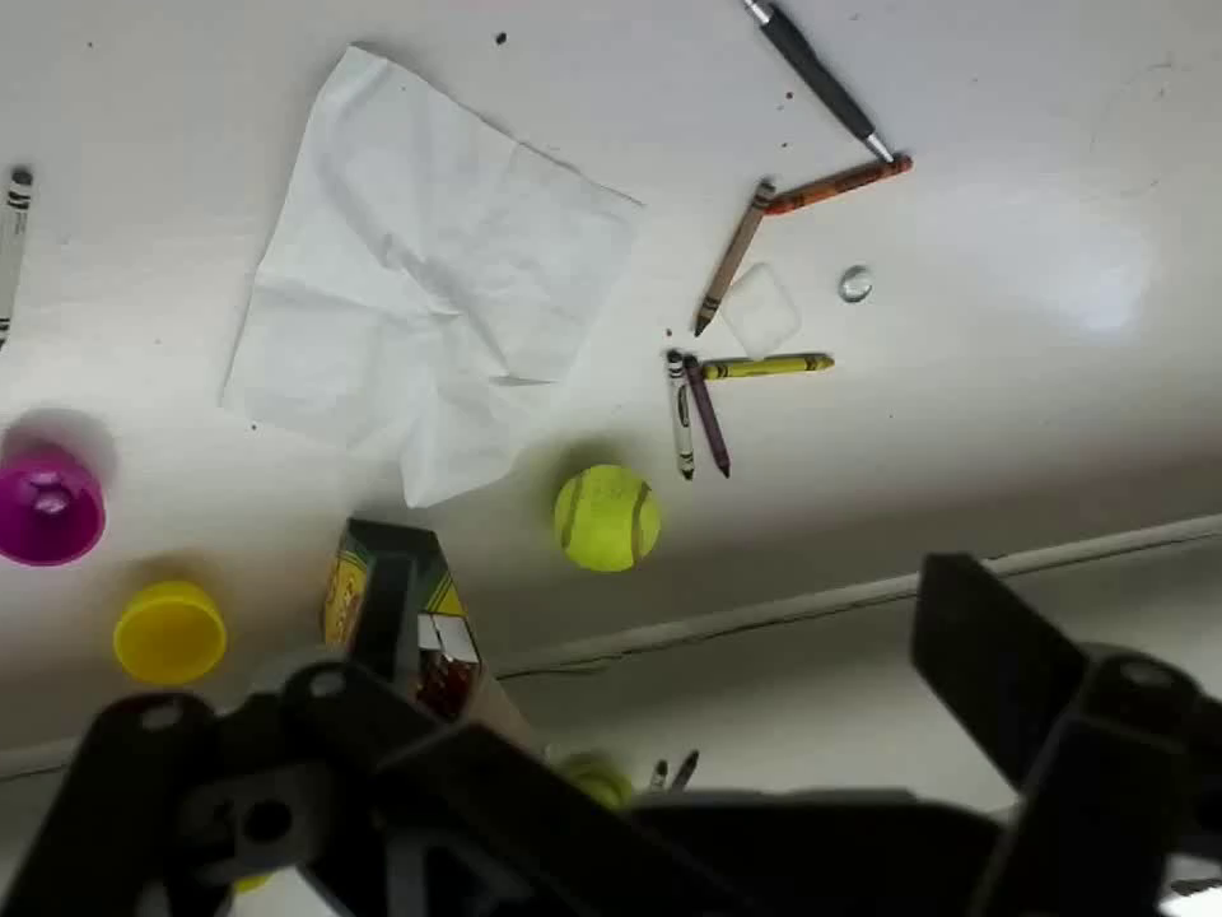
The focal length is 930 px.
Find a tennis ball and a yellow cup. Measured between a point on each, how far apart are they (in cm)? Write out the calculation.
Tennis ball: at (609, 517), depth ≈ 52.3 cm
Yellow cup: at (169, 634), depth ≈ 51.8 cm
Offset across the image ≈ 25.2 cm
Depth offset = 52.3 - 51.8 = 0.5 cm
Straight-line distance = sqrt(offset across the image^2 + depth offset^2) = sqrt(25.2^2 + 0.5^2) = 25.2 cm
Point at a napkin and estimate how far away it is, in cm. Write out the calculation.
Position in the image: (438, 268)
Opposite edges: (333, 444), (498, 128)
Size in pixels = sqrt((498 - 333)^2 + (444 - 128)^2) = 356 px
Real size ≈ 18.8 cm
Distance from the camera = focal length * real size / size in pixels = 930 * 18.8 / 356 = 49.1 cm
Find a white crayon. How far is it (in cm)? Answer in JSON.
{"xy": [8, 261], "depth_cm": 43.3}
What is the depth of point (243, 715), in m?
0.12
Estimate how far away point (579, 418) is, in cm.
55.1
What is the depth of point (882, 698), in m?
0.69
